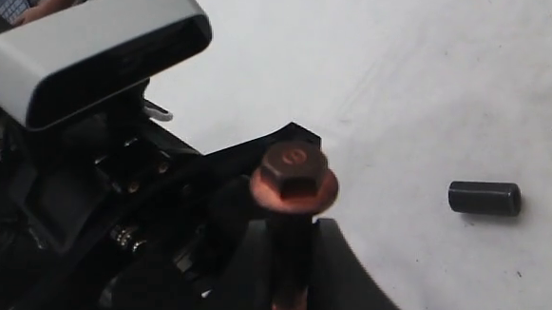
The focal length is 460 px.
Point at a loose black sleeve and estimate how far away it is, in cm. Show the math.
Location: (484, 196)
Edges: (483, 214), (485, 182)
Size in the image = √((485 − 483)² + (214 − 182)²) = 32 px
Real size ≈ 1.7 cm
Depth = focal length × real size ÷ size in the image = 460 × 1.7 ÷ 32 = 24.4 cm
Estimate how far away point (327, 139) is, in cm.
35.7
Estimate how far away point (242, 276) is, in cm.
8.7
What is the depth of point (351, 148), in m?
0.339
